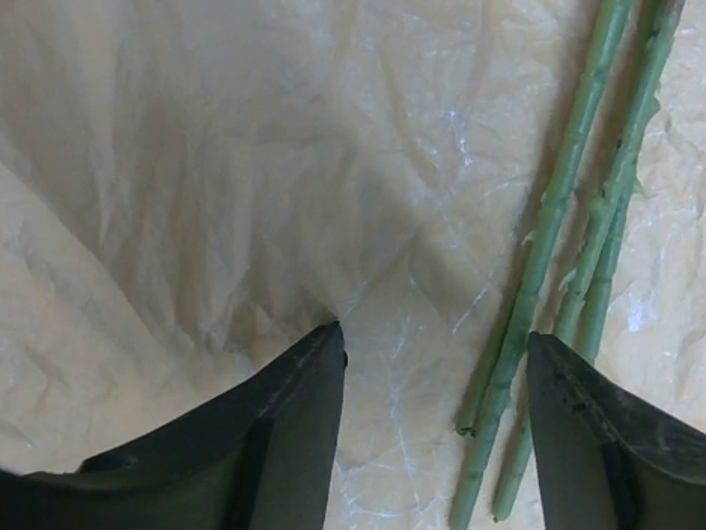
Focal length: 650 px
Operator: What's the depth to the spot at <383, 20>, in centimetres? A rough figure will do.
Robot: About 13 centimetres from the camera.
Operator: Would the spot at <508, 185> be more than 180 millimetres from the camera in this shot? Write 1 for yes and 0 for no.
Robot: 0
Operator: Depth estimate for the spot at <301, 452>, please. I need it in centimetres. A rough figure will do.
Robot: 11 centimetres from the camera.
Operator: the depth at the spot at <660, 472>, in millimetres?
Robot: It's roughly 62 millimetres from the lens.
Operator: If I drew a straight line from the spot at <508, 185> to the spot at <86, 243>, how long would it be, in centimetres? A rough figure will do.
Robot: Roughly 9 centimetres in a straight line.
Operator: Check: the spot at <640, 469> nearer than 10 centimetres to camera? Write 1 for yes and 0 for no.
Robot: 1
